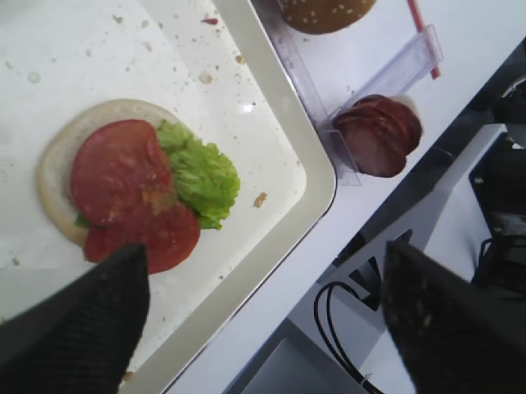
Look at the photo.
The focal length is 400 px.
Operator: Identify whether the white tray at <74, 55> is left or right of the gripper in the image.
1. right 2. left
Robot: 2
Operator: Identify whether the red tomato slice at <121, 163> is left or right of the gripper in the image.
1. right 2. left
Robot: 2
Operator: Need the vertical delta between the gripper's pointing axis and the white tray at <74, 55> in gripper coordinates.
1. down by 2.1 inches 2. up by 2.1 inches
Robot: 2
Operator: How far does the TCP still need to travel forward to reach the level of the white tray at <74, 55>?
1. 1.1 inches 2. 4.9 inches 3. 1.8 inches 4. 3.0 inches
Robot: 2
Operator: How far forward until the jaws are level with the red tomato slice at <121, 163>?
1. 3.5 inches 2. 5.7 inches
Robot: 1
